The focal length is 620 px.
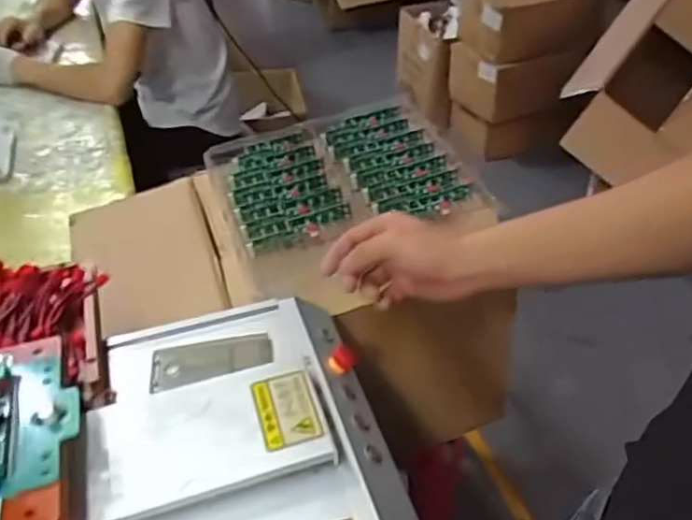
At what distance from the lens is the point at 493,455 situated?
5.340 ft

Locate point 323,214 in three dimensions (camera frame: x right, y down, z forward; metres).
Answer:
(-0.030, -0.062, 0.918)

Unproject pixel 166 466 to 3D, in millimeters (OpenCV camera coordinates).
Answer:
(-151, 176, 523)

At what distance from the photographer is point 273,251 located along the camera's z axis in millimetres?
889

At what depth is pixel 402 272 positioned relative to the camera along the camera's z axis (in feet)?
1.802

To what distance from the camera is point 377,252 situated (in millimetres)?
547

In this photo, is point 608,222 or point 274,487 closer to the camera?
point 608,222

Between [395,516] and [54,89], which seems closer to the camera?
[395,516]

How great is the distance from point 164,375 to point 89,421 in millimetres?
85

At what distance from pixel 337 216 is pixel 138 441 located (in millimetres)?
469

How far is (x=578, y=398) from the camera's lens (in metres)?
1.673

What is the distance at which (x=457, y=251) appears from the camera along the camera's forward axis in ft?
1.715

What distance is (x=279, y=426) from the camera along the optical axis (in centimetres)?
54.5

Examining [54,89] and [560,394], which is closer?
[54,89]

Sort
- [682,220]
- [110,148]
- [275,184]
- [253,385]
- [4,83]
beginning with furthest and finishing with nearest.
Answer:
[4,83], [110,148], [275,184], [253,385], [682,220]

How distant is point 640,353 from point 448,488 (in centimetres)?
66.4

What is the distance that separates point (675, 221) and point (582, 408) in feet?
4.477

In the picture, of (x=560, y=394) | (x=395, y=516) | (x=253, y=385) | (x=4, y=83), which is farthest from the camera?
(x=560, y=394)

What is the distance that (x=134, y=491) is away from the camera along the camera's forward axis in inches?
19.85

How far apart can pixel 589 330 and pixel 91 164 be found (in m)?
1.310

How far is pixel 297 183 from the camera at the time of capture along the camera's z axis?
3.234 ft

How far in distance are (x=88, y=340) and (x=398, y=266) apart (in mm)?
335

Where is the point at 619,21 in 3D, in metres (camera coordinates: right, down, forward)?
(0.839, -0.718, 1.910)
